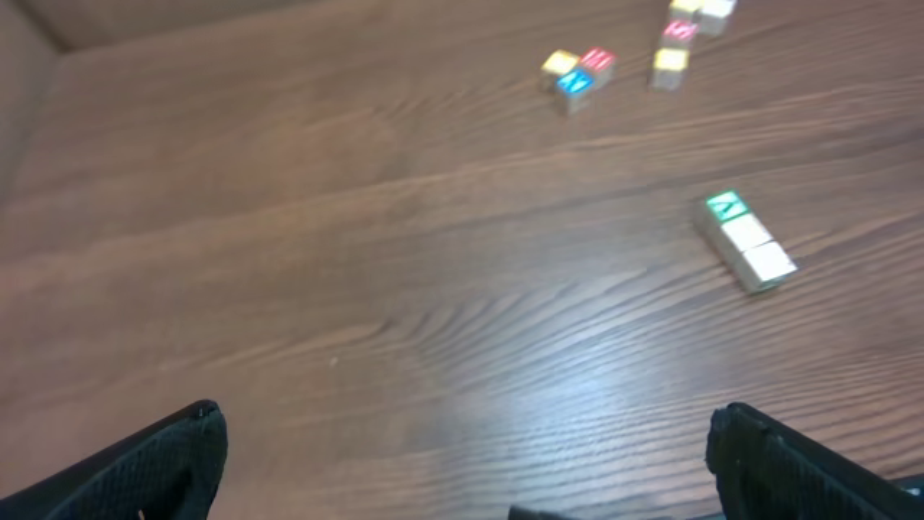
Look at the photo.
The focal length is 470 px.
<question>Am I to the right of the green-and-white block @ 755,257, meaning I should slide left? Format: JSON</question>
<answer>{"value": false}</answer>
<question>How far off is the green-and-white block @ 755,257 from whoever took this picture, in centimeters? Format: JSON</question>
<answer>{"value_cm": 40.0}</answer>
